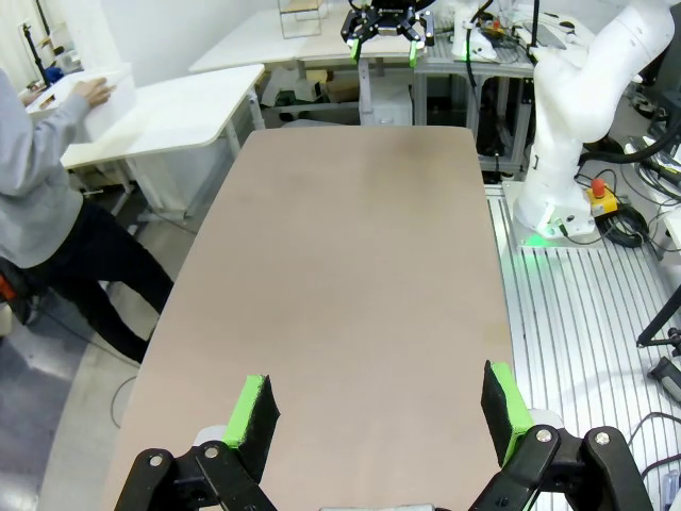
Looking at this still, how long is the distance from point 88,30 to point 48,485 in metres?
2.139

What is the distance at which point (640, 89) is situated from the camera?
9.664 feet

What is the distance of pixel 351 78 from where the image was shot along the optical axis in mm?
3052

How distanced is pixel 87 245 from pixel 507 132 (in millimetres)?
2218

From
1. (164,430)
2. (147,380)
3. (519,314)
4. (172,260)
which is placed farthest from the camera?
(172,260)

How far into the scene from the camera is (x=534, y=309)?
73.3 centimetres

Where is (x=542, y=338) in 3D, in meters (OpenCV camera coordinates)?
(0.397, 0.148, 0.690)

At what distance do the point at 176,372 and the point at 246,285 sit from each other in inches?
7.84

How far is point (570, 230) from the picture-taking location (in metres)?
0.818

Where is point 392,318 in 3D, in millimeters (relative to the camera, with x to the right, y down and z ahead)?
(79, 88, 606)

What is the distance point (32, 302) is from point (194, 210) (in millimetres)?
1237

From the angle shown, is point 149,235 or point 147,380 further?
point 149,235

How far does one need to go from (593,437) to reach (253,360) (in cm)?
55.0

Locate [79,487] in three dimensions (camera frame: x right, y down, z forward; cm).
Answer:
(-113.5, 96.4, 118.5)

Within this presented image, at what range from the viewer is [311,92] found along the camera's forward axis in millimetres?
2756

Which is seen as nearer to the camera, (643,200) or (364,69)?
(643,200)

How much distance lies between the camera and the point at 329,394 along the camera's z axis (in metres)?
0.532

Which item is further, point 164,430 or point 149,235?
point 149,235

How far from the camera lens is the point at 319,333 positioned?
600 millimetres

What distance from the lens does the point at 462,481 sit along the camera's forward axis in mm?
428

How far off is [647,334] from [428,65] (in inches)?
62.83

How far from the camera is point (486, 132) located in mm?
2240

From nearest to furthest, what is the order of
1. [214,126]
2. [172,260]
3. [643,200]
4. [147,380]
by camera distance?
1. [147,380]
2. [643,200]
3. [214,126]
4. [172,260]
